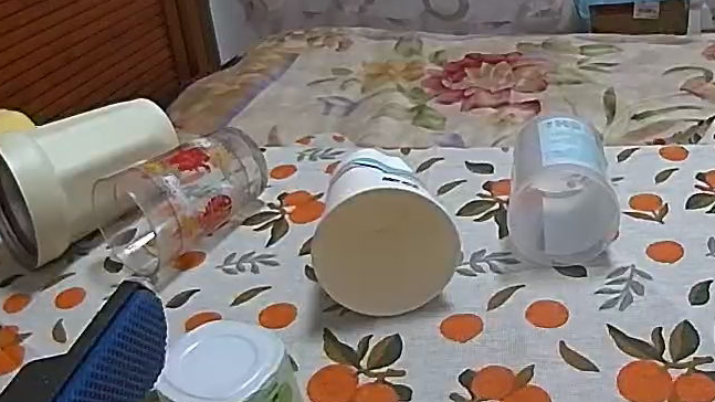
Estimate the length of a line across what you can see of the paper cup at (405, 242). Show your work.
True span ≈ 7.0 cm
Edge pixels: (322, 217), (459, 259)
Apparent span = √((459 − 322)² + (259 − 217)²) = 143 px
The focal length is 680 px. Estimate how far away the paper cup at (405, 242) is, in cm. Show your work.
Distance from the camera = focal length × true span ÷ apparent span = 680 × 7.0 ÷ 143 = 33.3 cm
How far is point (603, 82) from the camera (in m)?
1.30
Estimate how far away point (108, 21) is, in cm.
124.8
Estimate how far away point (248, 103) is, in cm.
126.8
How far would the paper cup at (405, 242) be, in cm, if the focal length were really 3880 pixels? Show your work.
Distance from the camera = focal length × true span ÷ apparent span = 3880 × 7.0 ÷ 143 = 189.9 cm
